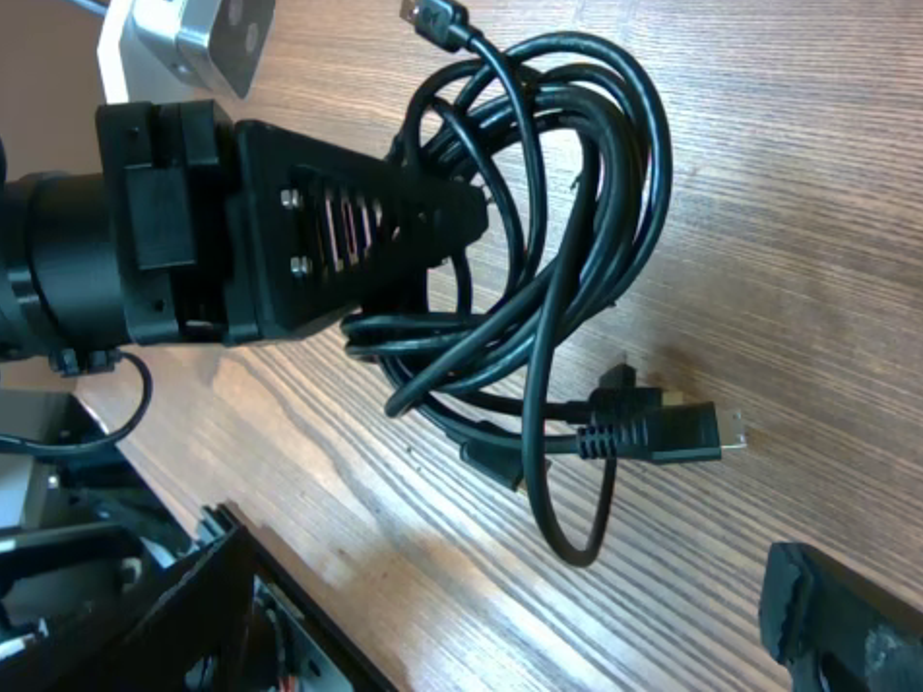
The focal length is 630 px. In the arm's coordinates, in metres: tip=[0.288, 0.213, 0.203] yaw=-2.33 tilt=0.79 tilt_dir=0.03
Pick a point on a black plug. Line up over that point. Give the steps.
Black plug: at (448, 30)
Going straight down, the gripper lands at: (813, 464)
Gap right in the picture ~ -0.069 m
Gap up in the picture ~ 0.141 m
Picture right, in the arm's axes = (cos(yaw), sin(yaw)) = (cos(-2.33), sin(-2.33)) = (-0.688, -0.725)
Picture up, in the arm's axes = (-sin(yaw), cos(yaw)) = (0.725, -0.688)
Move = gap right * picture right + gap up * picture up = -0.069 * (-0.688, -0.725) + 0.141 * (0.725, -0.688) = (0.150, -0.047) m
Target = tip + move = (0.288, 0.213) + (0.150, -0.047) = (0.438, 0.166) m
Distance to move = sqrt(0.150**2 + (-0.047)**2) = 0.157 m
Already lined up (within 0.02 m)? 0.157 >= 0.02, so no
